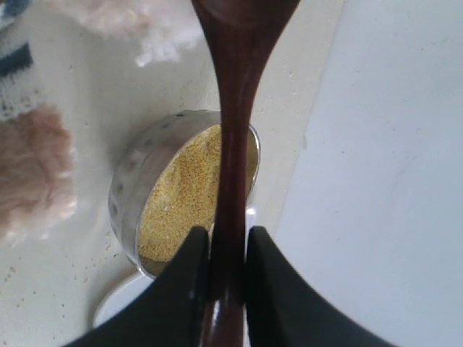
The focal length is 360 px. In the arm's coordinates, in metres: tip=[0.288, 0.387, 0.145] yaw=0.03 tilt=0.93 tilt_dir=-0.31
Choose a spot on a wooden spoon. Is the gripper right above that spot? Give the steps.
Wooden spoon: at (243, 29)
Where the gripper would land: (4, 108)
Error right in the picture ≈ 0.028 m
Error up in the picture ≈ 0.063 m
Picture right, in the arm's axes = (cos(yaw), sin(yaw)) = (cos(0.03), sin(0.03)) = (1.000, 0.030)
Picture up, in the arm's axes = (-sin(yaw), cos(yaw)) = (-0.030, 1.000)
Move = error right * picture right + error up * picture up = 0.028 * (1.000, 0.030) + 0.063 * (-0.030, 1.000) = (0.026, 0.064) m
Goal = tip + move = (0.288, 0.387) + (0.026, 0.064) = (0.314, 0.451) m
Length of the move = sqrt(0.026^2 + 0.064^2) = 0.069 m
Lined up (within 0.02 m)? 0.069 >= 0.02, so no
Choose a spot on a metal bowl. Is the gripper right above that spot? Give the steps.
Metal bowl: at (147, 157)
Where the gripper would land: (4, 108)
Error right in the picture ≈ 0.053 m
Error up in the picture ≈ -0.040 m
Picture right, in the arm's axes = (cos(yaw), sin(yaw)) = (cos(0.03), sin(0.03)) = (1.000, 0.030)
Picture up, in the arm's axes = (-sin(yaw), cos(yaw)) = (-0.030, 1.000)
Move = error right * picture right + error up * picture up = 0.053 * (1.000, 0.030) + (-0.040) * (-0.030, 1.000) = (0.054, -0.038) m
Goal = tip + move = (0.288, 0.387) + (0.054, -0.038) = (0.342, 0.349) m
Length of the move = sqrt(0.054^2 + (-0.038)^2) = 0.066 m
Lined up (within 0.02 m)? 0.066 >= 0.02, so no
